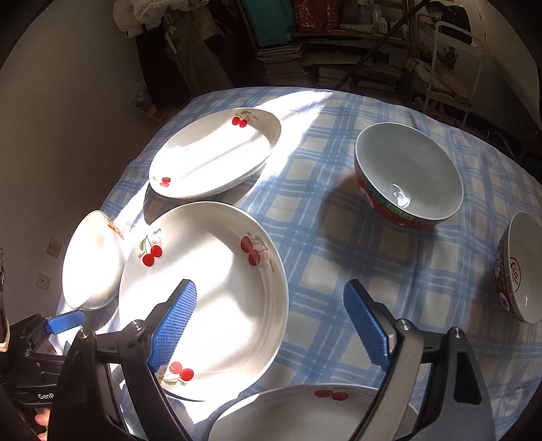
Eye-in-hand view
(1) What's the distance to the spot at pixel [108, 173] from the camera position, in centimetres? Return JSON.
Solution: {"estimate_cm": 87.0}
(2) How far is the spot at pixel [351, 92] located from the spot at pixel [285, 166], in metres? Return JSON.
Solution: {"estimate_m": 0.838}
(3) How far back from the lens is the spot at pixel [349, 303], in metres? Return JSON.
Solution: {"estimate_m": 0.098}
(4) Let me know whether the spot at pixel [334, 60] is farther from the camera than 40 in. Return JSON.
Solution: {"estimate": false}
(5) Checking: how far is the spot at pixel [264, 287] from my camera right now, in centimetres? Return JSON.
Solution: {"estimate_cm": 17.3}
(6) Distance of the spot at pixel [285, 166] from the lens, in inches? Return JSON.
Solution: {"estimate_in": 9.2}
